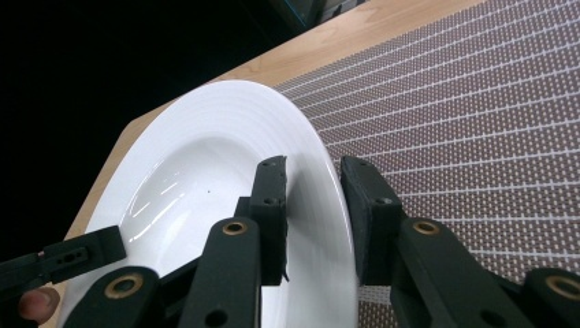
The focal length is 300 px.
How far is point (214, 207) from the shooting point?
174 millimetres

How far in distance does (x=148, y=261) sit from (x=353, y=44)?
8.06 inches

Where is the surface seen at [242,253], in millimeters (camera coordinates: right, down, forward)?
(-10, 19, 62)

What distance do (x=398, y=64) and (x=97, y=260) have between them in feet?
0.718

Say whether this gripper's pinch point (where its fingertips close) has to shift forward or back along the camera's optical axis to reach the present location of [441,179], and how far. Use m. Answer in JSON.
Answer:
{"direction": "forward", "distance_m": 0.020}

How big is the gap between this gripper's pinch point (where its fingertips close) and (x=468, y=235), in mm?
65

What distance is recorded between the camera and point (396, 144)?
0.156 m

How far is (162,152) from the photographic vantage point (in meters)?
0.189

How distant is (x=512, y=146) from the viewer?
0.396 feet

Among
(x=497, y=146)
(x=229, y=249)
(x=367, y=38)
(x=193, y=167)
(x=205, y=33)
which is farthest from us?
(x=205, y=33)

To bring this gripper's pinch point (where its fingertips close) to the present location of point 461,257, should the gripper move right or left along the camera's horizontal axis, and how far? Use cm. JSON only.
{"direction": "right", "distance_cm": 2.6}

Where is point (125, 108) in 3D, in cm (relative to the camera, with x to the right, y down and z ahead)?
(-61.3, -21.1, 110.7)

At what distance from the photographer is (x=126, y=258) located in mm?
188

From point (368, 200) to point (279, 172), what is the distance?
1.09 inches

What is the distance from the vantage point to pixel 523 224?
107 mm

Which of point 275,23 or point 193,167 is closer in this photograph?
point 193,167

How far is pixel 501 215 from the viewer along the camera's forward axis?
11.2cm

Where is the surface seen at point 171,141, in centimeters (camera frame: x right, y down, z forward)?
(-7.4, -1.5, 18.6)

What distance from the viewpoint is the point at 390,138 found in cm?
16.0

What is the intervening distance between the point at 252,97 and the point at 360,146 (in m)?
0.070

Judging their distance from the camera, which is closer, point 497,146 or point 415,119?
point 497,146

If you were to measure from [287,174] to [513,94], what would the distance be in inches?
4.29

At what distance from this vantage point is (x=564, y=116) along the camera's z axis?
0.114m

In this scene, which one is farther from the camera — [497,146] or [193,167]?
[193,167]

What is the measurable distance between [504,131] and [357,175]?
81 millimetres

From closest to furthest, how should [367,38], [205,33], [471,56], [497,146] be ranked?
[497,146]
[471,56]
[367,38]
[205,33]

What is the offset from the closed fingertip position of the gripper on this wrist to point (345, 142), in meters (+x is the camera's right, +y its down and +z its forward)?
(0.025, -0.021, 0.067)
